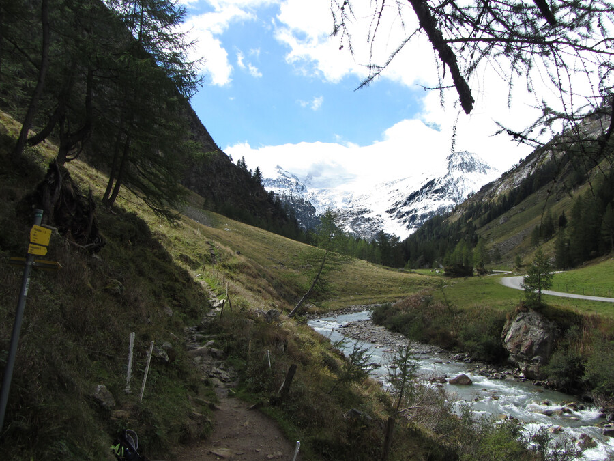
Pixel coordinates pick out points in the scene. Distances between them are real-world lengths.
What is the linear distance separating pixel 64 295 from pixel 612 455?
17.6m

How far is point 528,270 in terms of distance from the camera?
24.0 m

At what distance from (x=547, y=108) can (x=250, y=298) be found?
21947 mm

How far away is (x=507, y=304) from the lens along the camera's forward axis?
28.3 m

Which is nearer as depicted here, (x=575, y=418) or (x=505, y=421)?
(x=505, y=421)

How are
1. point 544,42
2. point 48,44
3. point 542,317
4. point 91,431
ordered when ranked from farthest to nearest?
1. point 542,317
2. point 48,44
3. point 91,431
4. point 544,42

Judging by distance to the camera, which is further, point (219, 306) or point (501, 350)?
point (501, 350)

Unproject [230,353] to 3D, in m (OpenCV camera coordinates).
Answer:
(-2.93, 4.70, 11.98)

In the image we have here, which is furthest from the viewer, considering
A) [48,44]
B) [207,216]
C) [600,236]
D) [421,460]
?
[207,216]

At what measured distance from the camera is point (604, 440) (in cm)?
1186

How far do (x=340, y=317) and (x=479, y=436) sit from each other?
3020cm

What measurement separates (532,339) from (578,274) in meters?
28.0

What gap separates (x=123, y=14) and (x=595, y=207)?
16.4m

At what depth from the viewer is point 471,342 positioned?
922 inches

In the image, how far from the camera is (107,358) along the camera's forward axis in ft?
21.5

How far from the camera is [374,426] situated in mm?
8695

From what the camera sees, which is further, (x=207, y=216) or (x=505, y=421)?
(x=207, y=216)

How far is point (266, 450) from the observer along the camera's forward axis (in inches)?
269

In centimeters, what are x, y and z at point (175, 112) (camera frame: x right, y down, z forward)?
(-580, -521, 1384)

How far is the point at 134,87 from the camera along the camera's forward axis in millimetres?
12547

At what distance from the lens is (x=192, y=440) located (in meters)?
6.23

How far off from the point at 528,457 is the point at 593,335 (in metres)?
13.5

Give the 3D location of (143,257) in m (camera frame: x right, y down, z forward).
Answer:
(-7.20, 1.17, 13.80)
